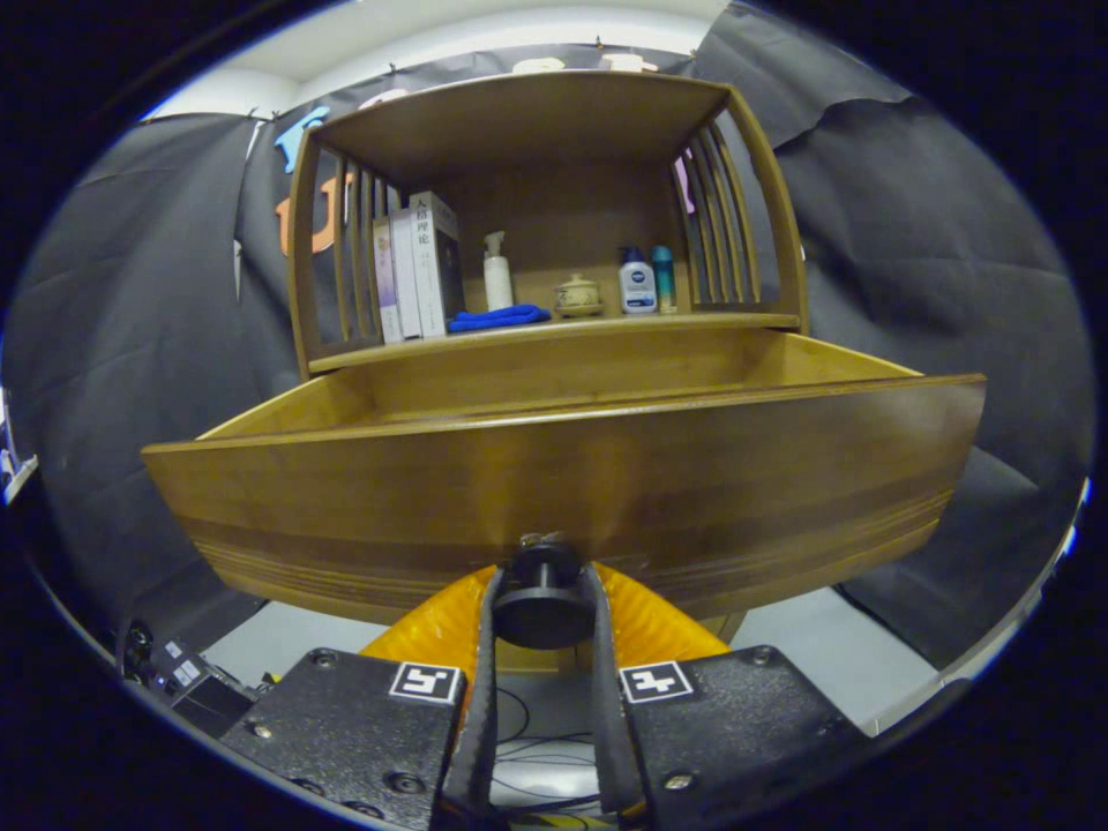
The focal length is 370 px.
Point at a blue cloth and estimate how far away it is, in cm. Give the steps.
Location: (526, 313)
Endpoints: (449, 323), (547, 311)
Size in pixels = √((547 - 449)² + (323 - 311)²) = 99 px
Physical size ≈ 14.8 cm
Depth = focal length · physical size / size in pixels = 370 · 14.8 / 99 = 55.3 cm
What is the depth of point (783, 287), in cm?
32.1
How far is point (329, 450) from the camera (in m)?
0.130
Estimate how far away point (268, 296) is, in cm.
85.0
